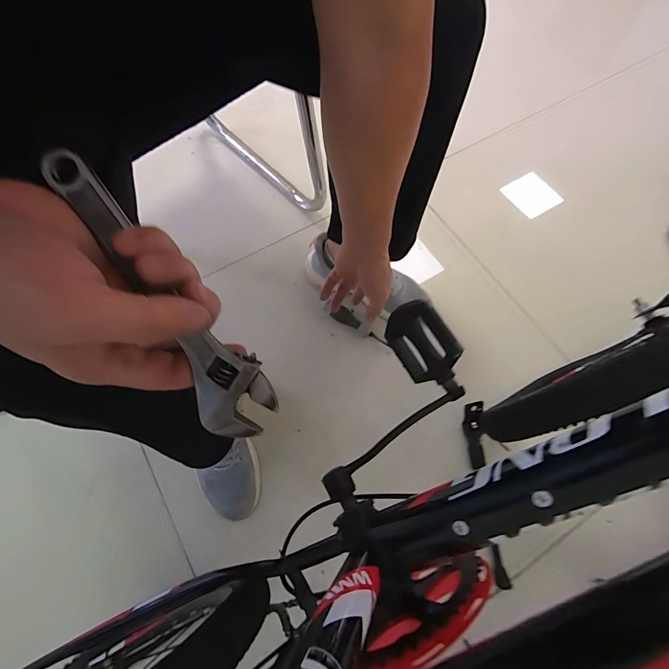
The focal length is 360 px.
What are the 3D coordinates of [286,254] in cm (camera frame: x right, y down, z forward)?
(-12.7, -21.3, 96.5)

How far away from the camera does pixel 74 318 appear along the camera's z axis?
0.161 meters

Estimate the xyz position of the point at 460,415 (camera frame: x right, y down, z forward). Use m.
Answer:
(0.238, 0.152, 0.668)

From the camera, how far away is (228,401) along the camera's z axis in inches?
8.94

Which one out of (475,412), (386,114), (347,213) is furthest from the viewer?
(475,412)

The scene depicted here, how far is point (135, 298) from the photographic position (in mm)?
176

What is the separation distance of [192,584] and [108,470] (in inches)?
29.97

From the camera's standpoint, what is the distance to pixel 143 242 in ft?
0.658

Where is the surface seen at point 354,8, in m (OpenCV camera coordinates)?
(0.014, -0.230, 0.260)

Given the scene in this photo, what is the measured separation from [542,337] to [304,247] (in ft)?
1.974

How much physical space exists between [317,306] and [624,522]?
0.686m

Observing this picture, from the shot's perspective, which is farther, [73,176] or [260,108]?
[260,108]

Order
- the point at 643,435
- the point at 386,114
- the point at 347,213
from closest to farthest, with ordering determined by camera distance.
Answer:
the point at 643,435 → the point at 386,114 → the point at 347,213

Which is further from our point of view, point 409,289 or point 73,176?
point 409,289

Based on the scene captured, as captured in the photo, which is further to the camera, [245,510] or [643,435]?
[245,510]

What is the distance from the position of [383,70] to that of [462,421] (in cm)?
56.6

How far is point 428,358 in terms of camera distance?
15.57 inches

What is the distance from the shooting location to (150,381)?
0.696 feet

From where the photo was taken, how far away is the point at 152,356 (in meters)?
0.217

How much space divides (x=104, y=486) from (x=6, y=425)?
25.7 centimetres

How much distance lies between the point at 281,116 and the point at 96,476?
106.3cm

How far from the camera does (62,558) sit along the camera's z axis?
0.830 m

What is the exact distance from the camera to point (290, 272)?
0.966 meters
